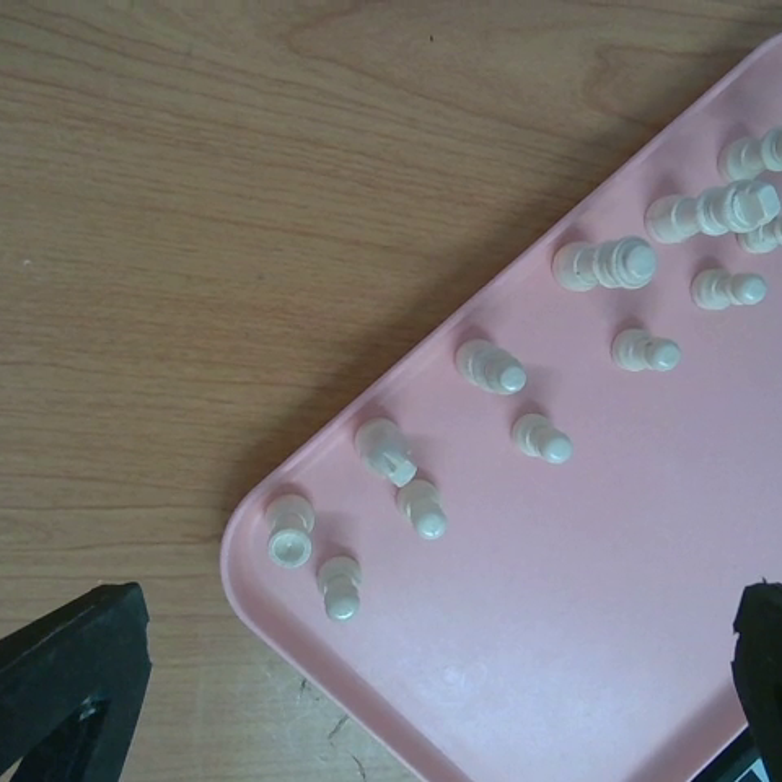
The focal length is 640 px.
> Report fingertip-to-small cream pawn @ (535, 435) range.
0.139m
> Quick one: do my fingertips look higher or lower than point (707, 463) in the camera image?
lower
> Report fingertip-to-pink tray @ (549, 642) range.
0.182m
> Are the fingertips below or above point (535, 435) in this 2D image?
below
